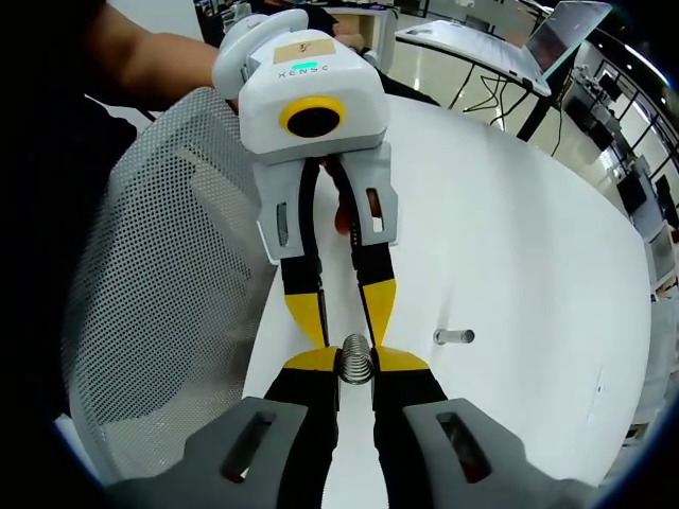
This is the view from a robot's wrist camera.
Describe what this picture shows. Two grippers with yellow-and-black fingertips meet at a small metal spring over a white table, with a small metallic cylinder on the table, a mesh basket to the left and an office-like room behind.
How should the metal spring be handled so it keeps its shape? Grip gently, without crushing or stretching it.
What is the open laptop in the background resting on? The open laptop is on a table with thin dark legs.
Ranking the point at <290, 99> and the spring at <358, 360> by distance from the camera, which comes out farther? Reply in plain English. The spring at <358, 360> is the farther one.
